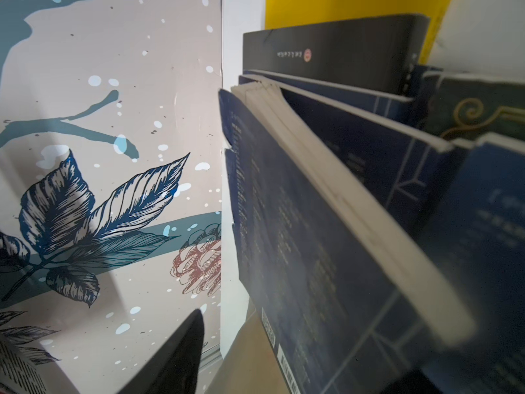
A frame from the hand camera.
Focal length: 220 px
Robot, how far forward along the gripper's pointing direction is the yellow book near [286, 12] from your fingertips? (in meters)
0.148
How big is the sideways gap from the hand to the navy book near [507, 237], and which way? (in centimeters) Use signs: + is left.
-6.2
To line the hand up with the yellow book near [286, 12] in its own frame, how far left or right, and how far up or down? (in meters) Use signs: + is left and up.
(-0.003, 0.129)
